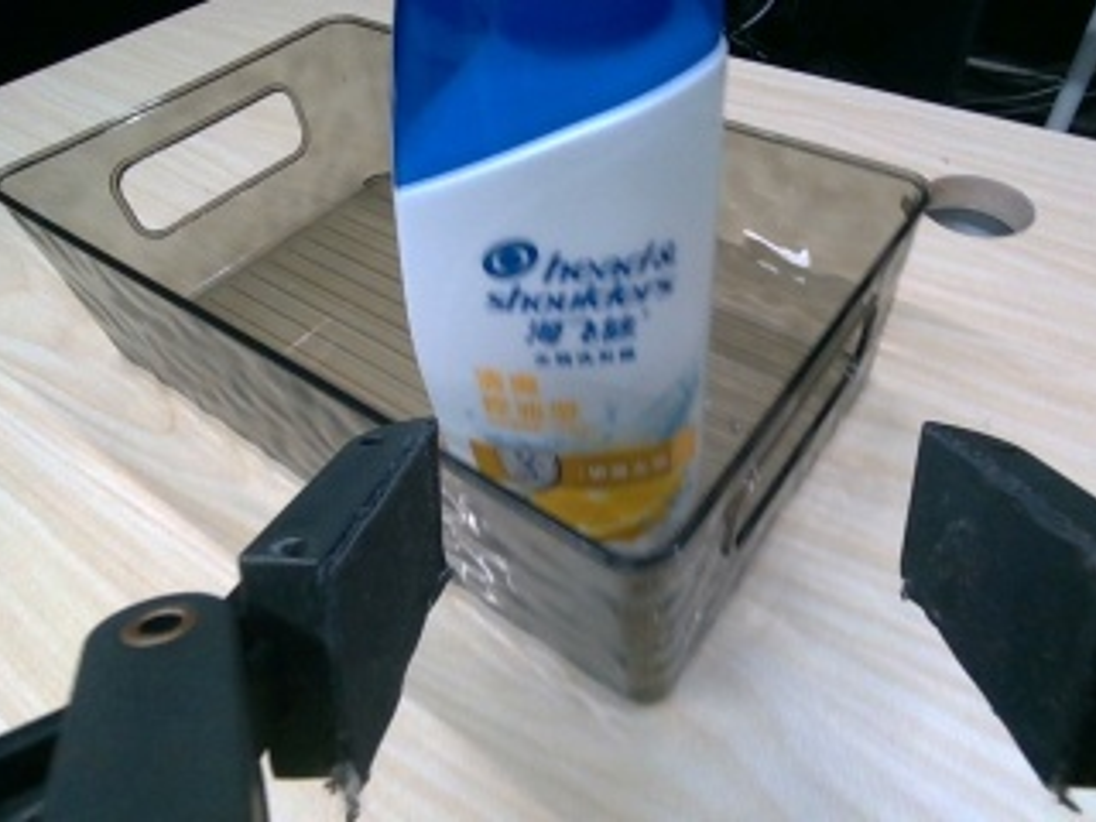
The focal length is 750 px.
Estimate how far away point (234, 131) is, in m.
0.411
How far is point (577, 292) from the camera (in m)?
0.127
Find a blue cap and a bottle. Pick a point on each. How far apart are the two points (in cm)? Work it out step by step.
Blue cap: at (515, 66), depth ≈ 11.0 cm
Bottle: at (559, 94), depth ≈ 11.1 cm
Offset in the image plane ≈ 0.8 cm
Depth offset = 11.1 - 11.0 = 0.1 cm
Straight-line distance = sqrt(offset in the image plane^2 + depth offset^2) = sqrt(0.8^2 + 0.1^2) = 0.8 cm
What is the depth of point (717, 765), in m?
0.187
